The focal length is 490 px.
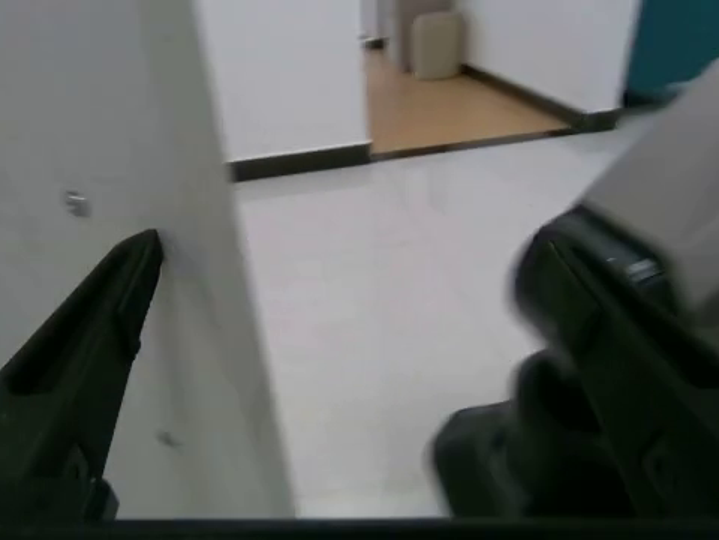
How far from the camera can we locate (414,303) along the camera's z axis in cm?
109.9

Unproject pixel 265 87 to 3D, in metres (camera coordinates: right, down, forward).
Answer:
(-0.294, -0.566, 1.499)

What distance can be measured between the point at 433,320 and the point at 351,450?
1.173ft

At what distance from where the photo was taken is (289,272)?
4.047 ft

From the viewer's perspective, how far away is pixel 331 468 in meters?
0.784

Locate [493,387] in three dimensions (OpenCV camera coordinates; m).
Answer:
(0.241, 0.214, 0.911)

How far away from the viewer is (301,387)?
922mm

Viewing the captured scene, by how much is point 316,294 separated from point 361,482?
490 millimetres

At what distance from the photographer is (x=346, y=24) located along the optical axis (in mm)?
1471

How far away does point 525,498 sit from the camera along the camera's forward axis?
0.836 feet

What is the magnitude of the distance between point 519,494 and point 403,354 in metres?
0.730

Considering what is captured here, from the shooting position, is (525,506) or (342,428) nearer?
(525,506)

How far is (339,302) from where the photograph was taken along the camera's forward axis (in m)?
1.132

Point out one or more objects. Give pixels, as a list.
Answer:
- blurred white panel (17, 179)

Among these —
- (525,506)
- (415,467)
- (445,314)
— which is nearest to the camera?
(525,506)

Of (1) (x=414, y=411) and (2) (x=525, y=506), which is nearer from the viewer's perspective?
(2) (x=525, y=506)

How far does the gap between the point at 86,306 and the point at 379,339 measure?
0.946 m

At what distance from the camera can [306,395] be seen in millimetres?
907
